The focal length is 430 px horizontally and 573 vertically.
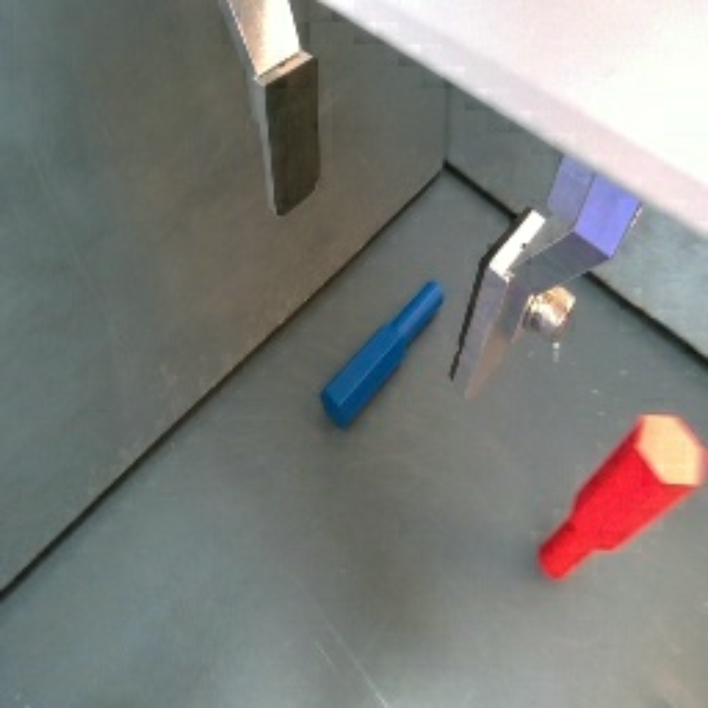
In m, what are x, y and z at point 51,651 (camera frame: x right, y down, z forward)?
(-0.142, 0.107, 0.207)

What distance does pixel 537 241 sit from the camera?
0.104 meters

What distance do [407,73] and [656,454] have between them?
27.4 centimetres

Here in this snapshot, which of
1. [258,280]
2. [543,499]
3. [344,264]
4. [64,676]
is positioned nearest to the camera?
[64,676]

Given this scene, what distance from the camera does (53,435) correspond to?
22.0 centimetres

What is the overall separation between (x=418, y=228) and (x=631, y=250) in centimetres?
15.1

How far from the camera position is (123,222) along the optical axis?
0.232 meters

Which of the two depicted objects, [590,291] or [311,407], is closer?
[311,407]

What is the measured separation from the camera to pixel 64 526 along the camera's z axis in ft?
0.740

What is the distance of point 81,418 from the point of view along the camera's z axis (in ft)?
0.744

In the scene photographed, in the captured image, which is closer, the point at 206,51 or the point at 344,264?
the point at 206,51

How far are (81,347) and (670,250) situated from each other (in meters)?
0.371

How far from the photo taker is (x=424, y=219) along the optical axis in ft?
1.138

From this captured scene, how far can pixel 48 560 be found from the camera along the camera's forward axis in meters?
0.226

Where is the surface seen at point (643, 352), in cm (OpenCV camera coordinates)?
(20.4, -0.2, 29.4)

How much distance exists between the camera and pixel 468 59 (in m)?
0.072

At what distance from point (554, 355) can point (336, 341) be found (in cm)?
14.8

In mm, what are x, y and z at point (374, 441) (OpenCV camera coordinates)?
(17, 38, 261)

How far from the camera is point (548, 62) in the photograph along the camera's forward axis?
0.216ft

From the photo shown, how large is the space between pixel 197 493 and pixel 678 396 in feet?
1.000

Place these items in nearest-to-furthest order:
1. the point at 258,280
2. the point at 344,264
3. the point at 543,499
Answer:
the point at 543,499 < the point at 258,280 < the point at 344,264
